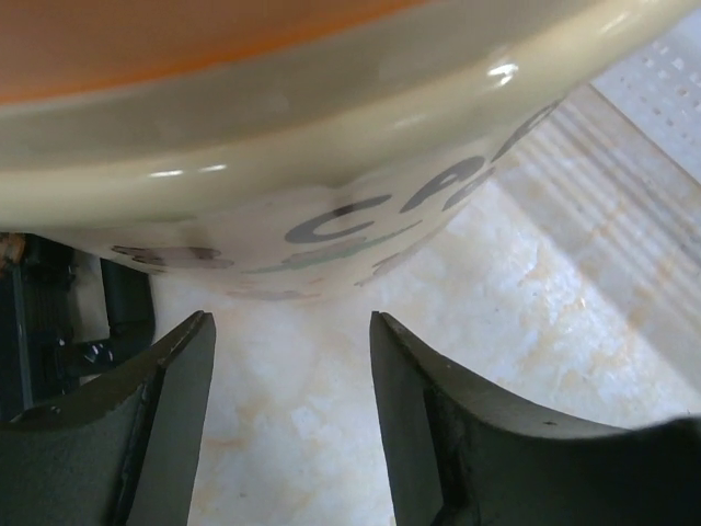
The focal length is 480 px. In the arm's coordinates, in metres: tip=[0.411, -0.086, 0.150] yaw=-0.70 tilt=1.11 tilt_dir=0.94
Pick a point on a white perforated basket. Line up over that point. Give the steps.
White perforated basket: at (677, 84)
Going straight down, the gripper lands at: (322, 349)
Error right in the picture ~ 0.215 m
Error up in the picture ~ 0.154 m
Picture right, in the arm's axes = (cos(yaw), sin(yaw)) = (cos(-0.70), sin(-0.70)) = (0.765, -0.644)
Picture up, in the arm's axes = (-sin(yaw), cos(yaw)) = (0.644, 0.765)
Move = error right * picture right + error up * picture up = 0.215 * (0.765, -0.644) + 0.154 * (0.644, 0.765) = (0.264, -0.021) m
Goal = tip + move = (0.411, -0.086) + (0.264, -0.021) = (0.675, -0.107) m
Distance to move = sqrt(0.264**2 + (-0.021)**2) = 0.265 m
Lined up already (within 0.02 m)? 0.265 >= 0.02, so no
